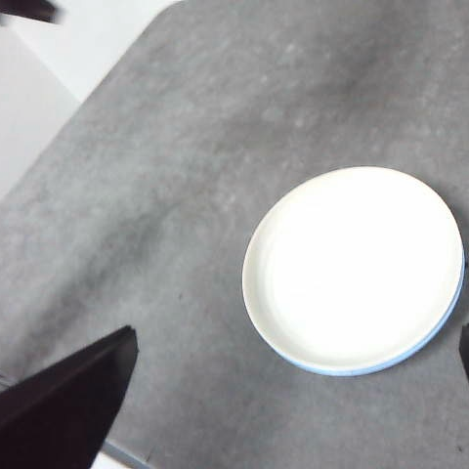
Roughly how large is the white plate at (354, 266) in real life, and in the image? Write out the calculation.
Physical size ≈ 20.4 cm
Edges: (252, 321), (454, 221)
Apparent size = √((454 - 252)² + (321 - 221)²) = 225 px
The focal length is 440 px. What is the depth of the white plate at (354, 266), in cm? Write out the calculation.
Depth = focal length × physical size / apparent size = 440 × 20.4 / 225 = 39.9 cm
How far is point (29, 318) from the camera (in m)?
0.57
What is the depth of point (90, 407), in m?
0.10
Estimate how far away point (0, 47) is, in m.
1.29
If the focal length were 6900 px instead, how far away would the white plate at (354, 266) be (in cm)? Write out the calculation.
Depth = focal length × physical size / apparent size = 6900 × 20.4 / 225 = 625.6 cm
